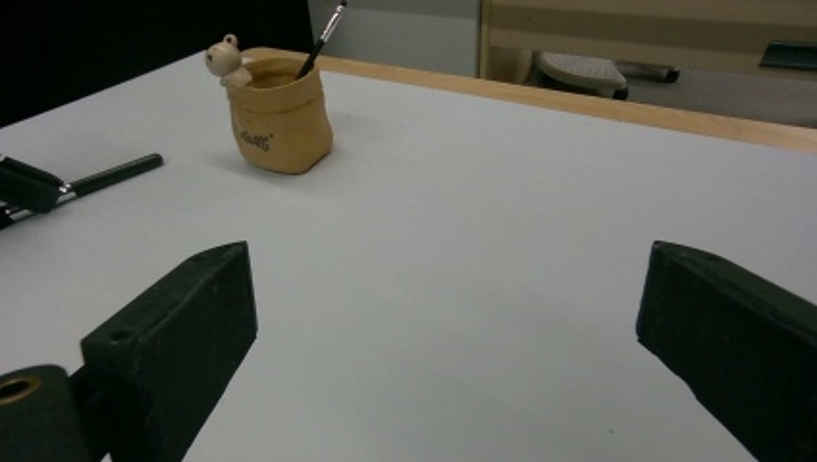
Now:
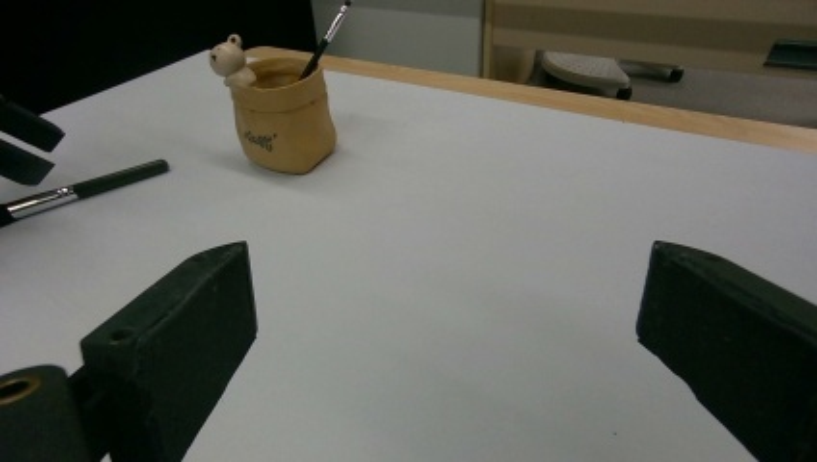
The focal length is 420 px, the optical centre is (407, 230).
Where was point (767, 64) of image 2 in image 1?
[762, 65]
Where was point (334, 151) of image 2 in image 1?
[330, 151]
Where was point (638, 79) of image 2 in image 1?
[635, 80]
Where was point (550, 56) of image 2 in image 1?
[546, 57]
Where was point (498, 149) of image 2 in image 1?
[495, 148]
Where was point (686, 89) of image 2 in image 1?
[683, 89]
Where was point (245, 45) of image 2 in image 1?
[241, 45]
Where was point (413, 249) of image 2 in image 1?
[410, 249]
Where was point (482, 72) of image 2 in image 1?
[479, 72]
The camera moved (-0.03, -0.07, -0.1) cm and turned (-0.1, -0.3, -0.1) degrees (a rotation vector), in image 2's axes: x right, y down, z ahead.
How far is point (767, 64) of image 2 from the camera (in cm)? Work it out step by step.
Same point in image 1: (762, 65)
Lens distortion: small
Corrected for the turn = (762, 65) rotated by (0.1, 0.3, 0.1) degrees = (766, 64)
Shift in x = 766 - 767 = -1 px, too small to triangulate
Estimated depth ~ 112.8 cm
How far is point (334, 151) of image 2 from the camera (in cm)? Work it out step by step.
Same point in image 1: (330, 151)
Lens distortion: small
Corrected for the turn = (330, 151) rotated by (0.1, 0.3, 0.1) degrees = (332, 150)
Shift in x = 332 - 334 = -2 px, too small to triangulate
Estimated depth ~ 38.7 cm
